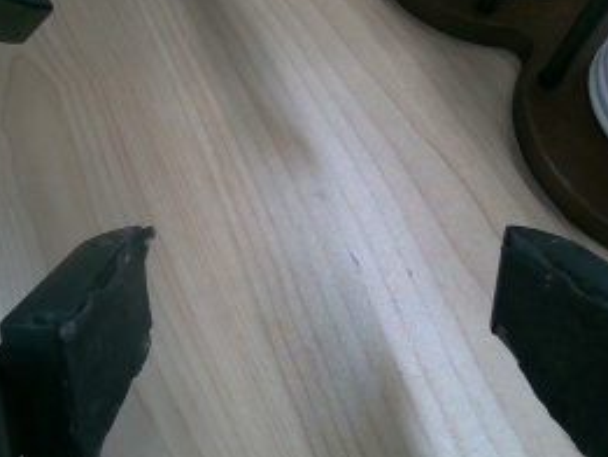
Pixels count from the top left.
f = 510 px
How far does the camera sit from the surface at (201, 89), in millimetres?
186

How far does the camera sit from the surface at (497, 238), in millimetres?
165

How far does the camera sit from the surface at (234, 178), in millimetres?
172

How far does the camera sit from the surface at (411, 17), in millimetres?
202

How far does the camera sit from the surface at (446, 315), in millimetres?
155

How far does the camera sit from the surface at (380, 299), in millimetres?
156

